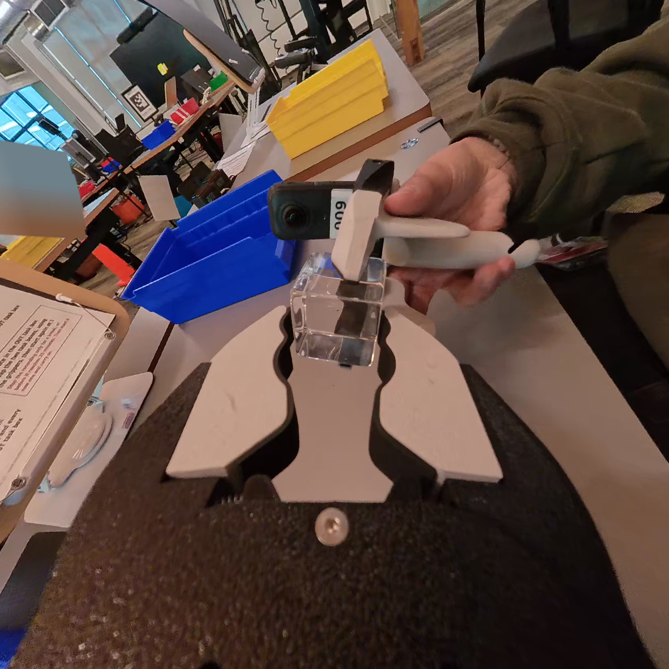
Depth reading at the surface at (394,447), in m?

0.068

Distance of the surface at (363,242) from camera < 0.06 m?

nope

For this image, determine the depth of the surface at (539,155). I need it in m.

0.213

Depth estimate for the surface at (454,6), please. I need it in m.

3.631

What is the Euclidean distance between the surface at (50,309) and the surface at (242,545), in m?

0.508

